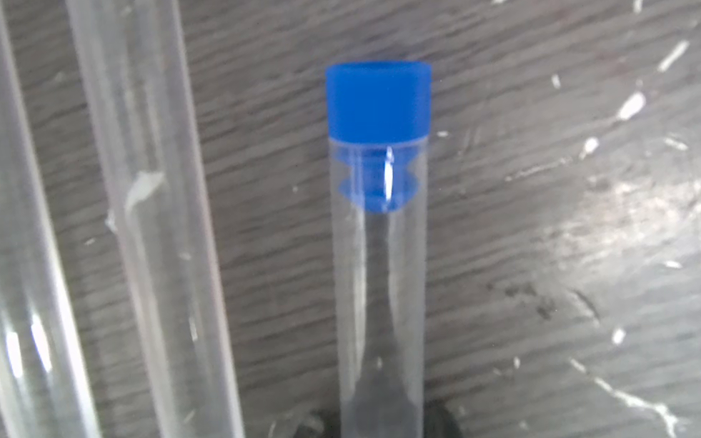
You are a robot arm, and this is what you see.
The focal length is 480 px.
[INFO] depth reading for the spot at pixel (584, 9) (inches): 2.7
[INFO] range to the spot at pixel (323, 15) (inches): 2.9
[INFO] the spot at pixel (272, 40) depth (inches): 3.0
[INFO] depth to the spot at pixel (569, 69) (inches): 2.8
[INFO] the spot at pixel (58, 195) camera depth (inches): 3.5
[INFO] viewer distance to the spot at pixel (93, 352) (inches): 3.9
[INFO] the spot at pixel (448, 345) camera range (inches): 3.6
